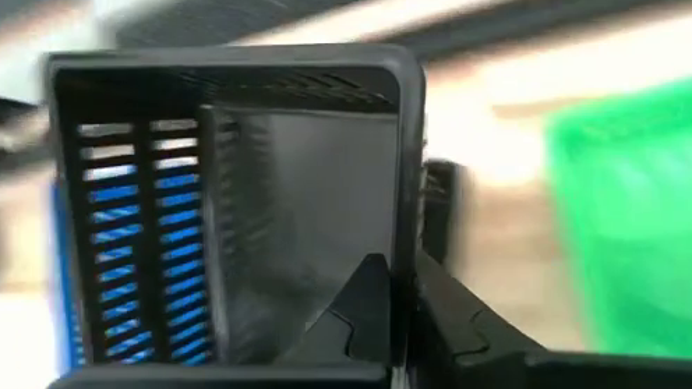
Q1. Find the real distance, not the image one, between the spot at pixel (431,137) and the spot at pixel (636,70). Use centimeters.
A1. Best guess: 10.9 centimeters.

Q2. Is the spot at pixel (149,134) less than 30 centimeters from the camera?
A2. Yes.

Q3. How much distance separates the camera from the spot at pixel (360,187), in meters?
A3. The depth is 0.135 meters.

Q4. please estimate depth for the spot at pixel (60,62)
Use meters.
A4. Depth: 0.110 meters.

